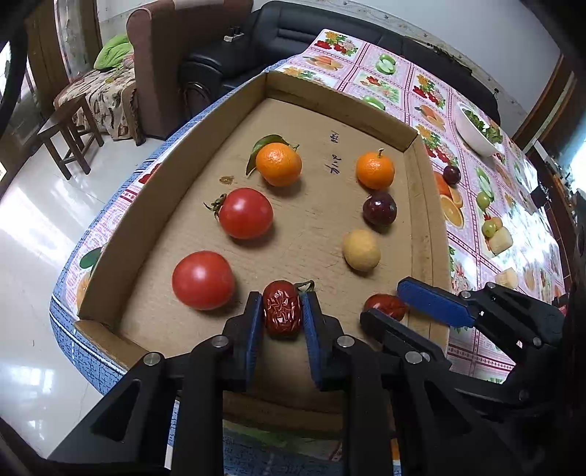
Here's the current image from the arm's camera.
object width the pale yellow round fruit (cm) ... 2.5
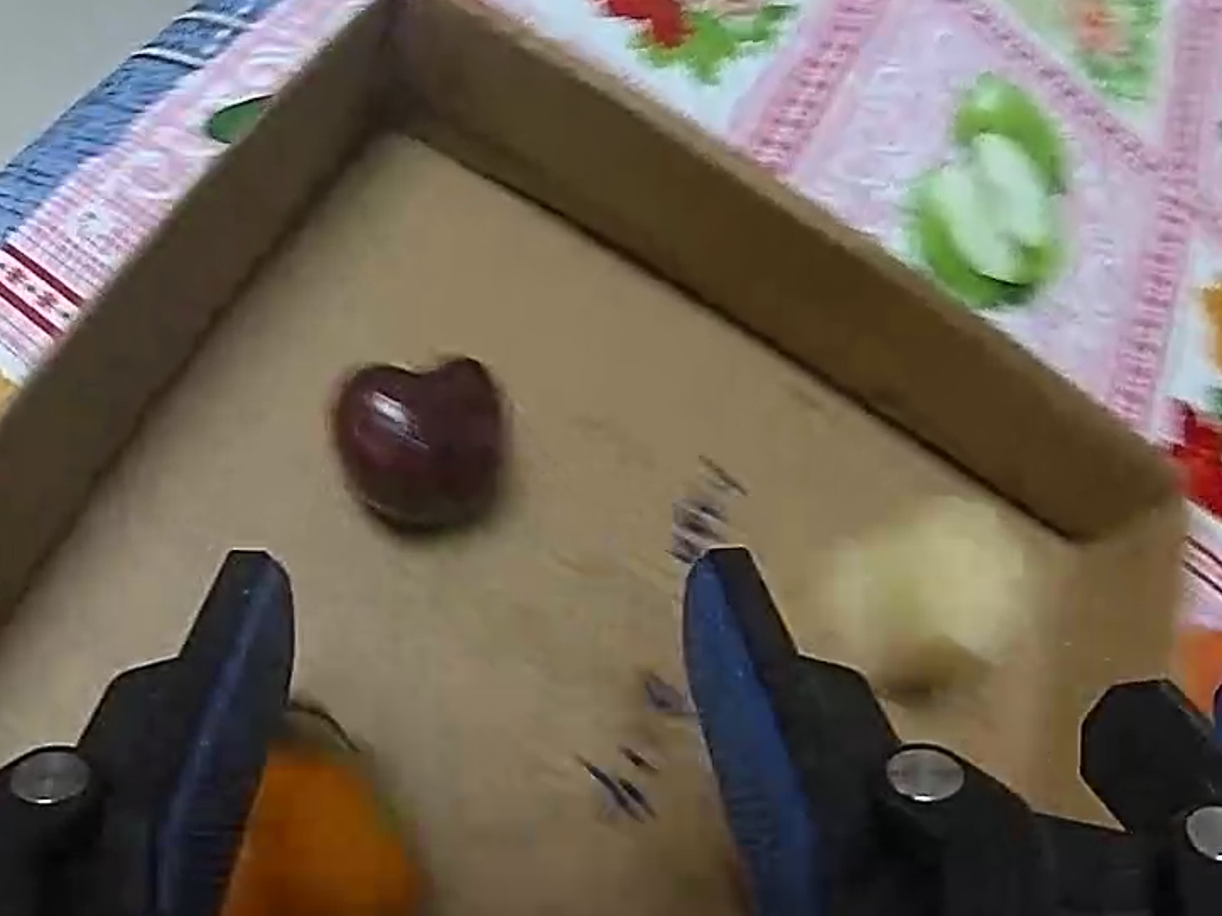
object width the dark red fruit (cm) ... 2.9
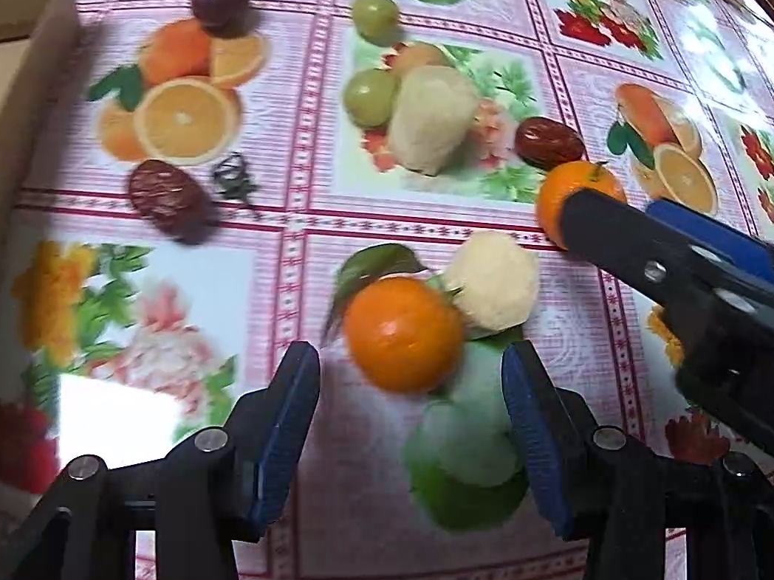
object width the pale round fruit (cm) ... 2.9
